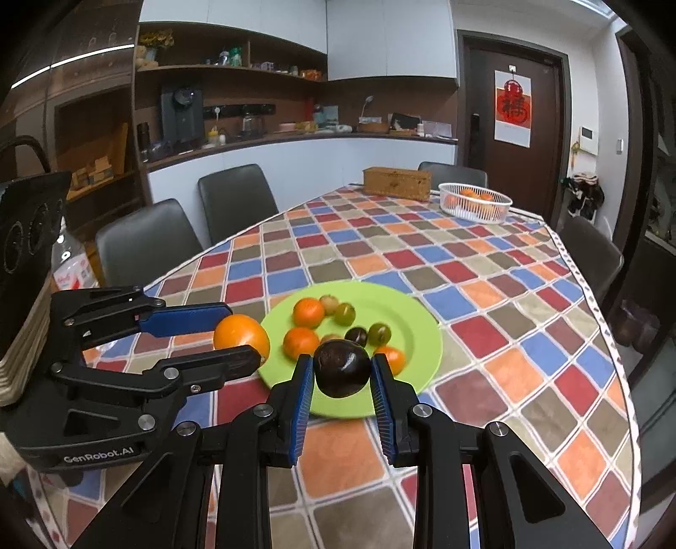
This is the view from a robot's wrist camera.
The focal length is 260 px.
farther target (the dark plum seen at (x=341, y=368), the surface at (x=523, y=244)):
The surface at (x=523, y=244)
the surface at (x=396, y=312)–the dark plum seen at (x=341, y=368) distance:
24 cm
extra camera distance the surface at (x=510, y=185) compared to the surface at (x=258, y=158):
61 cm
